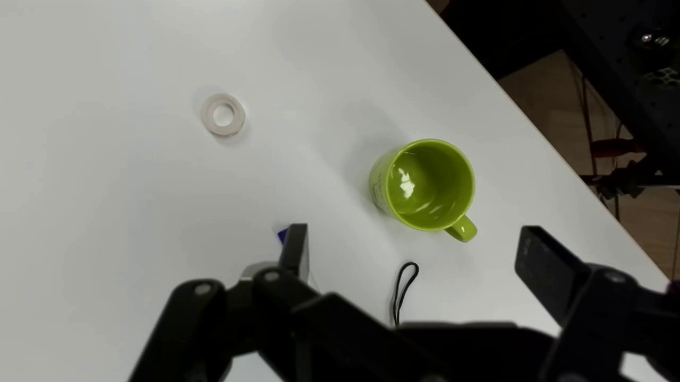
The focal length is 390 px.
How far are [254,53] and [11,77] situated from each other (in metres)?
0.253

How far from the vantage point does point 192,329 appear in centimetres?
9.2

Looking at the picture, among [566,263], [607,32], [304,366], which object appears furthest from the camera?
[607,32]

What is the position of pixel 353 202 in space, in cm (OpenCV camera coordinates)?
(1.3, 1.1, 44.8)

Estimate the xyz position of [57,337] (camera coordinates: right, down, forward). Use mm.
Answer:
(-311, 159, 426)

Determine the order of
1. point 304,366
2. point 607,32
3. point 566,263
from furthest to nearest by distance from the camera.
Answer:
point 607,32 > point 566,263 > point 304,366

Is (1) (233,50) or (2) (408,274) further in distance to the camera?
(2) (408,274)

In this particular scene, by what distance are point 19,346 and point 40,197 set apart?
0.165 meters

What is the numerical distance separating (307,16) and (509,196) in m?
0.313

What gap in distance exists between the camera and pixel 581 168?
125.4 centimetres

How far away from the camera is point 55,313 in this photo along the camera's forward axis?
0.425 m

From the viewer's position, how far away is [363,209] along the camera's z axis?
17.69 inches

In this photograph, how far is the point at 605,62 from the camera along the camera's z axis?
0.408 m

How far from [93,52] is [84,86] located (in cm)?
3.7

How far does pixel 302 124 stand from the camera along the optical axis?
0.438 m

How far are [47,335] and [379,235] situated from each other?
1.250ft

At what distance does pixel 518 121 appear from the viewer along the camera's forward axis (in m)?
0.461

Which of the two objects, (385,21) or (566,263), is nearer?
(566,263)

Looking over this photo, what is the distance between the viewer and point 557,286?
0.431 ft

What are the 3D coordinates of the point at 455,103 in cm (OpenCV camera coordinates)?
(13.2, -10.4, 45.3)

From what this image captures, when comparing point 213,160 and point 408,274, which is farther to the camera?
point 408,274

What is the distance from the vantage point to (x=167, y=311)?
9.9 centimetres

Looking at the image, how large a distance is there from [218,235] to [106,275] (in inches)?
5.02
